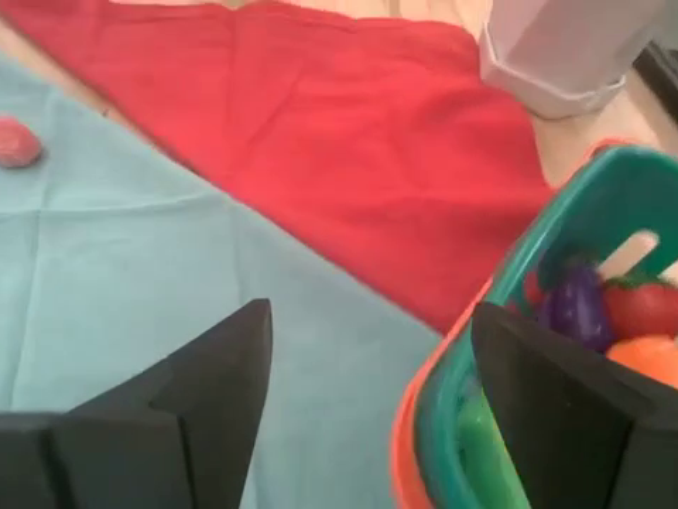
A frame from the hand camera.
relative depth the purple eggplant at (x=578, y=303) wrt the surface at (x=232, y=429):
173 millimetres.
the surface at (x=632, y=146) camera range:
234 millimetres.
direct distance the purple eggplant at (x=578, y=303)–the surface at (x=356, y=50):
279 millimetres.
